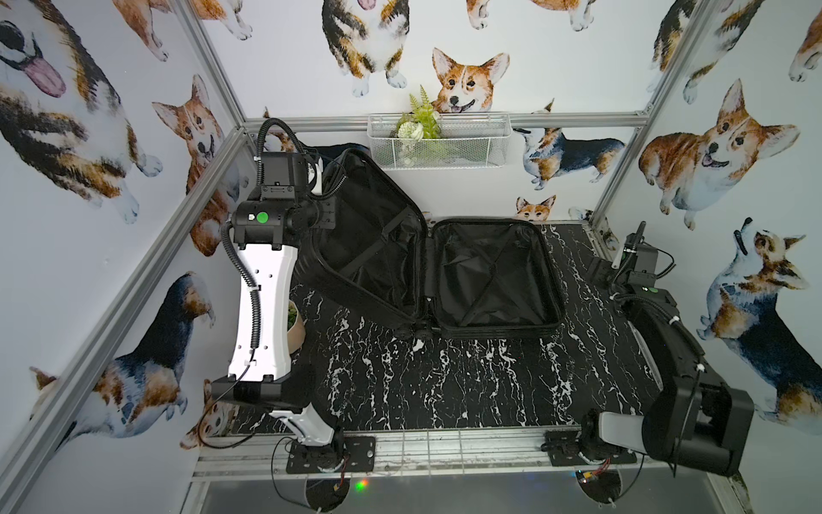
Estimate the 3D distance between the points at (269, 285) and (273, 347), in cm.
8.1
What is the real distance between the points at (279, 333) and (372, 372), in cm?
49.2
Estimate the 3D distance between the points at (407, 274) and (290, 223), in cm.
55.1
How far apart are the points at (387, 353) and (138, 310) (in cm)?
55.6
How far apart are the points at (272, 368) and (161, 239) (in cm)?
44.4
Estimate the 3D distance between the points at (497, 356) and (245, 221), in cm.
72.8
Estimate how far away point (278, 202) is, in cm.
44.8
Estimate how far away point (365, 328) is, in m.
0.97
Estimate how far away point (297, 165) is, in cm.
49.5
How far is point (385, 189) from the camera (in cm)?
98.9
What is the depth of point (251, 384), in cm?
46.8
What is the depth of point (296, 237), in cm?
46.7
